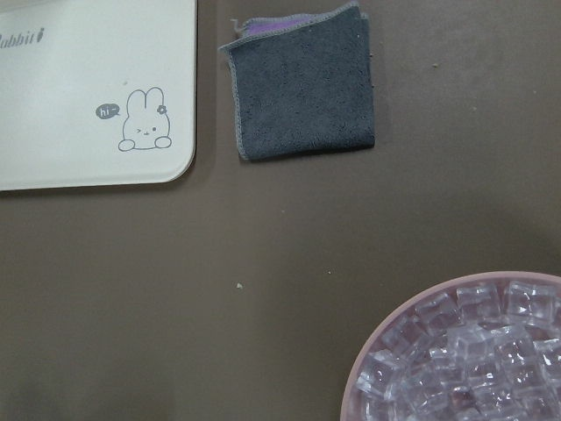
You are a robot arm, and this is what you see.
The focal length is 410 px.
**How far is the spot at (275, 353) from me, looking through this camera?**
35.9 cm

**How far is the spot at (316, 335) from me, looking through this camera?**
35.2 cm

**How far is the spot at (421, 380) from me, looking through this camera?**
27.7 cm

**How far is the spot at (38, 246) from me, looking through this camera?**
43.4 cm

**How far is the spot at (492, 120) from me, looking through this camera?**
33.0 cm

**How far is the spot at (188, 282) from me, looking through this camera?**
38.6 cm

